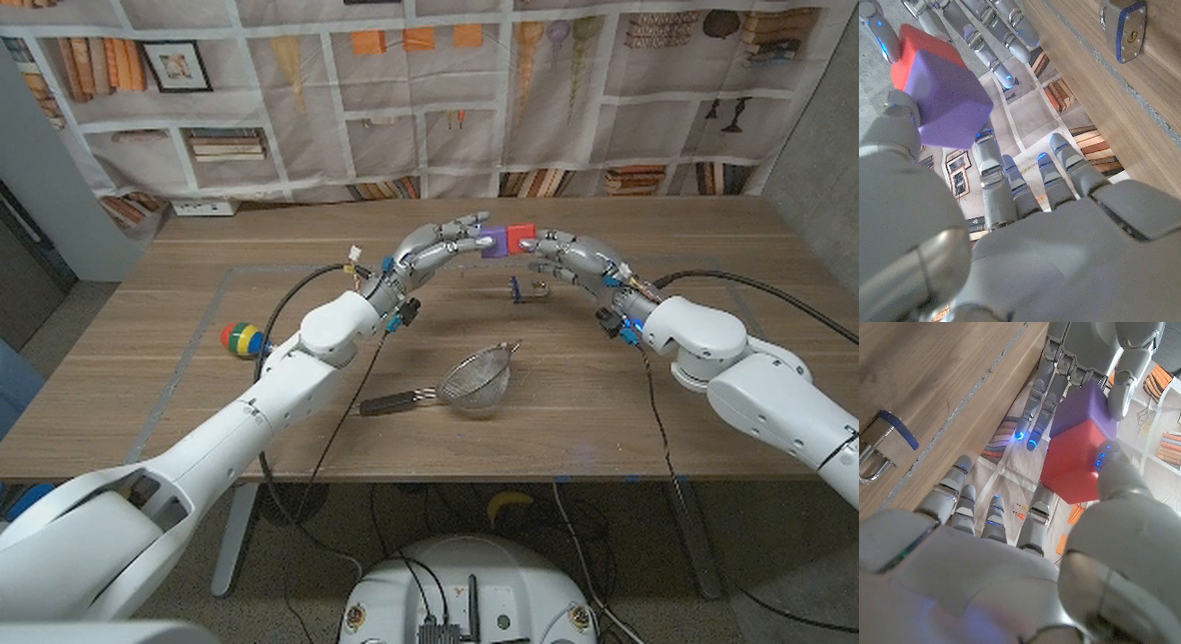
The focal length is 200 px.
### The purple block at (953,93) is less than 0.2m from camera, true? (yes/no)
yes

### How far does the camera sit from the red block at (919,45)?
0.137m

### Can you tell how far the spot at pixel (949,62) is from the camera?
0.136m

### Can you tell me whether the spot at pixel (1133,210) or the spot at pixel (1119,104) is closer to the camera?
the spot at pixel (1133,210)

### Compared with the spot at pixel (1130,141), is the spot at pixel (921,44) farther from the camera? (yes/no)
no

